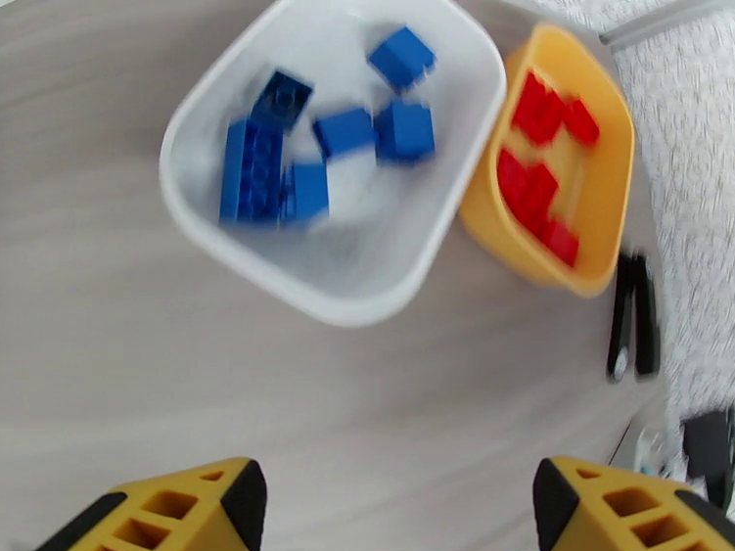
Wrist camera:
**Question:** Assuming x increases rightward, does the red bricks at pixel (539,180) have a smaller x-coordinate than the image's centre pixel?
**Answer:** no

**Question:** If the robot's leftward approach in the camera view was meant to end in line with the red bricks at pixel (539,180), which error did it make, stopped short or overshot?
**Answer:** overshot

